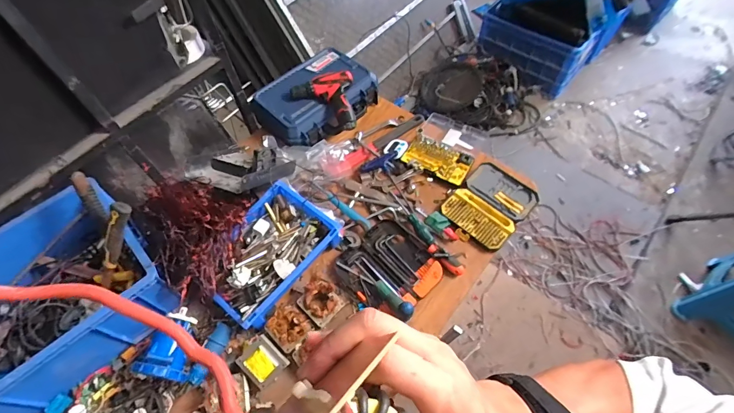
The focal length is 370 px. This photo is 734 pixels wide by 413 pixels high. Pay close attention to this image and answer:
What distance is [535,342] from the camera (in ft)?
5.051

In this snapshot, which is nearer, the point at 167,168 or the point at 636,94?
the point at 167,168

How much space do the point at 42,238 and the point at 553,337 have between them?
173.6 centimetres

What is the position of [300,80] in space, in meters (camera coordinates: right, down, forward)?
(-0.206, -0.391, 1.166)

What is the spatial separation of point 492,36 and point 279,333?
2331 mm

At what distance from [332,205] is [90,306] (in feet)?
1.965

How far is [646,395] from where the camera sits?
12.36 inches

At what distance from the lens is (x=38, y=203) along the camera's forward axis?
89.9cm

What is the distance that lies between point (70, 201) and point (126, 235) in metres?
0.246

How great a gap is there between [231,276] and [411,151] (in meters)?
0.606

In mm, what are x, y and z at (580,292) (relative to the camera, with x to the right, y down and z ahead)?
(971, 389, 1701)

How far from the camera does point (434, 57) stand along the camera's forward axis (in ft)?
7.850

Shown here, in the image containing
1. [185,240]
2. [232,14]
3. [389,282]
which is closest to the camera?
[185,240]

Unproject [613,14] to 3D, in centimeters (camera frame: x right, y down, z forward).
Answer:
(136.1, -105.9, 207.1)

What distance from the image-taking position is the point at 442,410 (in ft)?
0.623

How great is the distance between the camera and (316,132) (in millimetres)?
1096

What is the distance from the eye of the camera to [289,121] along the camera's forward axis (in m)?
1.087

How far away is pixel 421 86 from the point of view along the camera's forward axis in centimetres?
232.6

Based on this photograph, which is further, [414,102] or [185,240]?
[414,102]

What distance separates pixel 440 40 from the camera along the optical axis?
2.418m

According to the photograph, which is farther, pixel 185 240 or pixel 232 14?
pixel 232 14

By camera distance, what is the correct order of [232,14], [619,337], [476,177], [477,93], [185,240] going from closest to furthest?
[185,240]
[476,177]
[619,337]
[232,14]
[477,93]

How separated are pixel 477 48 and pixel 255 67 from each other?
149.5 centimetres
